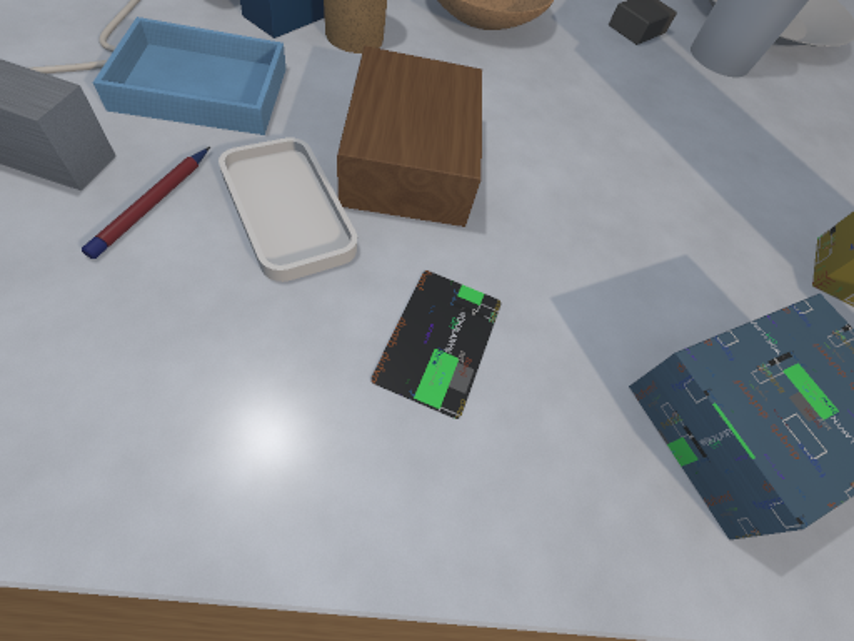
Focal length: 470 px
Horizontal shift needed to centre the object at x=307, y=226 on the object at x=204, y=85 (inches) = 5.4
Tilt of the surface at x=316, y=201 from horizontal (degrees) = 1
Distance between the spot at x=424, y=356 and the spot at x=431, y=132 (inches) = 5.7
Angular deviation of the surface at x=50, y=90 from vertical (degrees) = 90
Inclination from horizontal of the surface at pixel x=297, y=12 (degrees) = 90
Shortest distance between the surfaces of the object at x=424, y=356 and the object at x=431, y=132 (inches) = 1.7
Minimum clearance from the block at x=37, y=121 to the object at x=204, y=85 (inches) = 1.4
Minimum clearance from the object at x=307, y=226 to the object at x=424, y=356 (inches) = 1.7
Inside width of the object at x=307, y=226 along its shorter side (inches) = 2.1
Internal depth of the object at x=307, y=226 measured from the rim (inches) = 0.3
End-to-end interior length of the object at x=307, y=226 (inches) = 3.9
